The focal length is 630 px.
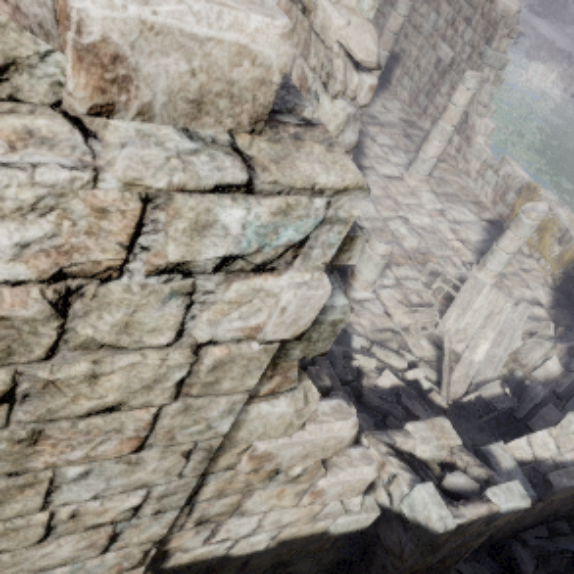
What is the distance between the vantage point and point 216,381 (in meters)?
2.51

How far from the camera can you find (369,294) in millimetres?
12956

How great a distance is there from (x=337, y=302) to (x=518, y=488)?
4821mm

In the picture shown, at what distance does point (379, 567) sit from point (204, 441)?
15.5ft

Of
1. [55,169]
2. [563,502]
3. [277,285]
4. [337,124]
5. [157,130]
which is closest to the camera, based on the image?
[55,169]

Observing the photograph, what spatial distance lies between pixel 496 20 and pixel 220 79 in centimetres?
1845

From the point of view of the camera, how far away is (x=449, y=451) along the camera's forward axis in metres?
7.36

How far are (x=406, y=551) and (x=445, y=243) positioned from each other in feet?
34.3

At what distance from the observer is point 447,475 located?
6928 millimetres

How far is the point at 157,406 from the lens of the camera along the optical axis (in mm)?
2480

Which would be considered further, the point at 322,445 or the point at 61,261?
the point at 322,445

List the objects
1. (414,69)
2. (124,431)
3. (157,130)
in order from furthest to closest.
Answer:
(414,69) > (124,431) > (157,130)

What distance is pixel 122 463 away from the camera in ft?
8.90

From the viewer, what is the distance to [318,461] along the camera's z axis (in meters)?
4.47

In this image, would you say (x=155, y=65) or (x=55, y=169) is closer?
(x=55, y=169)

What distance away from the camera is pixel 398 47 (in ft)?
70.0

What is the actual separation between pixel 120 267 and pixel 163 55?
60 centimetres

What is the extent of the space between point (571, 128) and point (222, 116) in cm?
4099

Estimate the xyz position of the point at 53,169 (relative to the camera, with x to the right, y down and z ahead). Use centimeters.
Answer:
(-56, -28, 154)

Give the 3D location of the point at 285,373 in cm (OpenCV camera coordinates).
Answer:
(-1, 46, 335)

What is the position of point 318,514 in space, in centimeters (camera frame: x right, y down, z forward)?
(27, 194, 530)

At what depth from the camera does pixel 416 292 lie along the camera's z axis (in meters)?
13.7

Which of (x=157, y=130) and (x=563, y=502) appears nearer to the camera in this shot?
(x=157, y=130)
